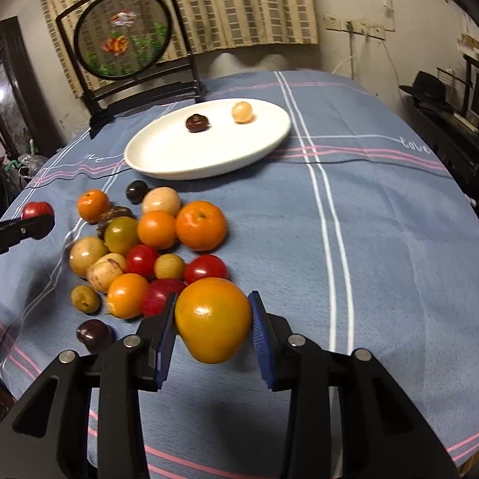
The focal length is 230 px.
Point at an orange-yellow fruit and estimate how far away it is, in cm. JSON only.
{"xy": [213, 319], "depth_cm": 9.5}
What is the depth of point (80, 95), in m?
1.052
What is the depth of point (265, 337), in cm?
8.1
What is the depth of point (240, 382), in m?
0.129
